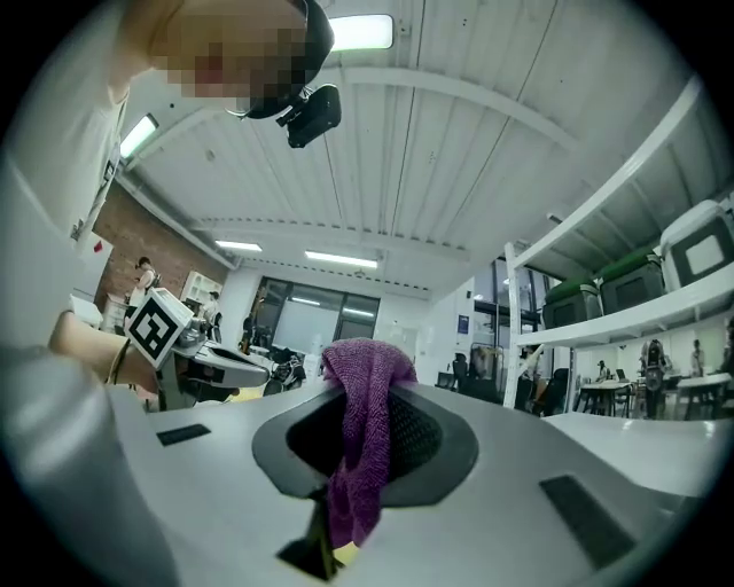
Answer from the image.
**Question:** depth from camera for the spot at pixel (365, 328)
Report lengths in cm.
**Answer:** It's roughly 421.3 centimetres from the lens.

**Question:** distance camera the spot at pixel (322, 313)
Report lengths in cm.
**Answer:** Roughly 435.8 centimetres.

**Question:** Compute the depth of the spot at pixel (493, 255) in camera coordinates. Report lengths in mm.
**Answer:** It's about 1931 millimetres away.

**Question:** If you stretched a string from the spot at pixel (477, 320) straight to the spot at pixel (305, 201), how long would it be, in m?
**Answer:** Approximately 4.723 metres.

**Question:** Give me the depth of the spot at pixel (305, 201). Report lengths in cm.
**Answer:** Close to 207.9 centimetres.

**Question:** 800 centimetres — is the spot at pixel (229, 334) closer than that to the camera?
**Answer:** Yes

